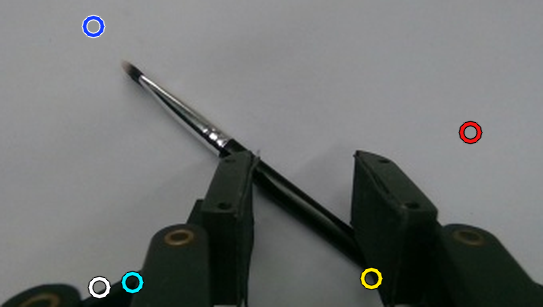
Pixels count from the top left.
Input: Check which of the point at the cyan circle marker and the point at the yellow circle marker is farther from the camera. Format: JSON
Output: {"answer": "point at the yellow circle marker"}
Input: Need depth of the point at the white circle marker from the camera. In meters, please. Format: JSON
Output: {"answer_m": 0.099}
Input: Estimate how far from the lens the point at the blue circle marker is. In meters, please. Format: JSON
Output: {"answer_m": 0.145}
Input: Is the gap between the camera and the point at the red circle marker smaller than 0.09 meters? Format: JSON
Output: {"answer": false}
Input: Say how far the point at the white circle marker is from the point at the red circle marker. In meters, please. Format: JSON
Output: {"answer_m": 0.131}
